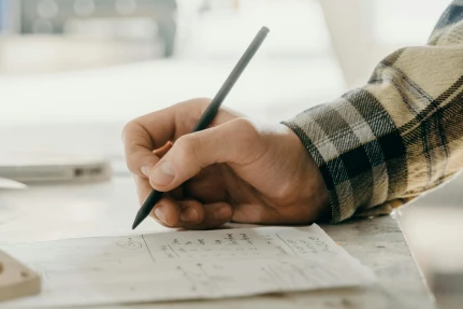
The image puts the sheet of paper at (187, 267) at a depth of eight hundred forty-five millimetres.
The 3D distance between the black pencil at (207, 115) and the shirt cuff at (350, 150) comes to one hundred twelve millimetres.
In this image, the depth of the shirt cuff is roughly nine hundred seventy-seven millimetres.
